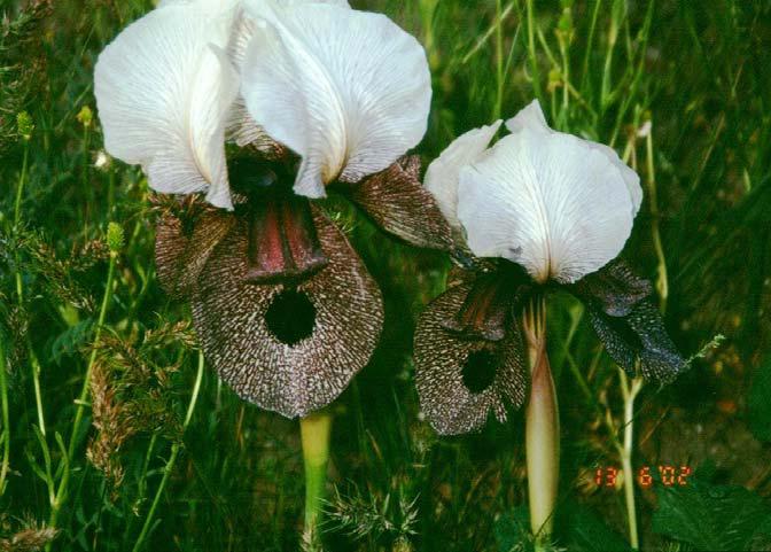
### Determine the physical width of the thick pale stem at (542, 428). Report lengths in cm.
1.1 centimeters

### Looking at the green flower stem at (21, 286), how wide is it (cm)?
0.3 centimeters

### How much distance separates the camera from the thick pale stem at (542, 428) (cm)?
47.9 centimeters

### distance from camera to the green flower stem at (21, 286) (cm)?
51.3 centimeters

